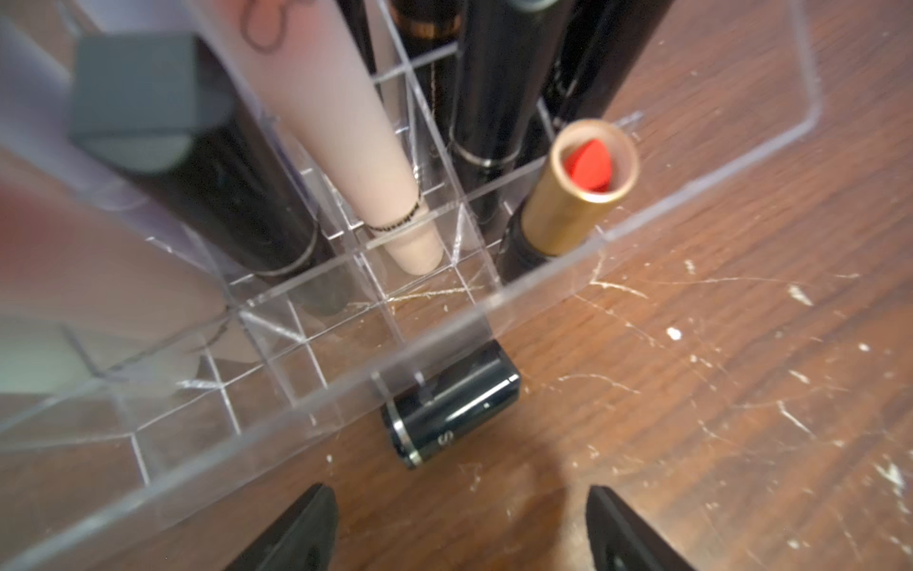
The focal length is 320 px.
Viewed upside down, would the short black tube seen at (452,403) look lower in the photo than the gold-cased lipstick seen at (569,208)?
no
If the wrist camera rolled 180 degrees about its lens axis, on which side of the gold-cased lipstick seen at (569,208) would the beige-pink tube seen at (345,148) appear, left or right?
right
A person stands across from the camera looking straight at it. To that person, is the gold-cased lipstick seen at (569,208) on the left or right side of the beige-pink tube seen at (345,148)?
left
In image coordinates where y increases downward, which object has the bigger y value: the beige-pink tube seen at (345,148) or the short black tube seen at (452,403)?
the short black tube
